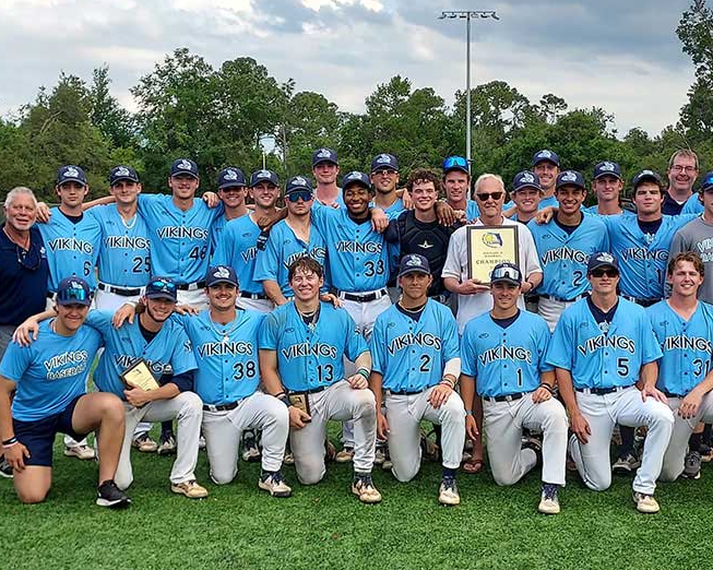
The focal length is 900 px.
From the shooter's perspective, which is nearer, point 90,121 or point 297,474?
point 297,474

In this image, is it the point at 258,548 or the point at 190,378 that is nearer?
the point at 258,548

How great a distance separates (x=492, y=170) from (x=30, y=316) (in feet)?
179

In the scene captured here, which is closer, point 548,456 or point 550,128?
point 548,456

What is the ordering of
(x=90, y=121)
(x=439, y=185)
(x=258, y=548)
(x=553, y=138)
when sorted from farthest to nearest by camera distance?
(x=90, y=121)
(x=553, y=138)
(x=439, y=185)
(x=258, y=548)

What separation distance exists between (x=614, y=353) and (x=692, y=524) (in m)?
1.19

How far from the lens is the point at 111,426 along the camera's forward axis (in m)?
5.84

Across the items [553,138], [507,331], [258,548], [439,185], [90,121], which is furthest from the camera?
[90,121]

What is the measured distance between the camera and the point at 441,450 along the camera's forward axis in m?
5.97

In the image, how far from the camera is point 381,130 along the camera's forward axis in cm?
6896

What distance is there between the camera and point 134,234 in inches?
276

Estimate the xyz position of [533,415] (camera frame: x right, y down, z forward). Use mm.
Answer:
(1160, 856, 5838)

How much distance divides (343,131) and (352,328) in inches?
2638

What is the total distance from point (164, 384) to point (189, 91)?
6429 cm

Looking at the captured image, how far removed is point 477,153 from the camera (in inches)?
2666

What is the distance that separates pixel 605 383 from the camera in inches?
229

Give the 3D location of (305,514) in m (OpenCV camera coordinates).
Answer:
(-0.31, 1.42, 5.58)

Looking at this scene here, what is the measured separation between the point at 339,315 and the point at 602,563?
2.51 m

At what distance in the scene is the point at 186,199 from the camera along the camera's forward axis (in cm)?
723

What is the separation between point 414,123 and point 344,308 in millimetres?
63771

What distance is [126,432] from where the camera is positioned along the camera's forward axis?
603cm

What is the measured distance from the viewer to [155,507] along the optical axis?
5.78m

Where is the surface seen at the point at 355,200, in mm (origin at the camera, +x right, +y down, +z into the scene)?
(-4, -631, 6780)
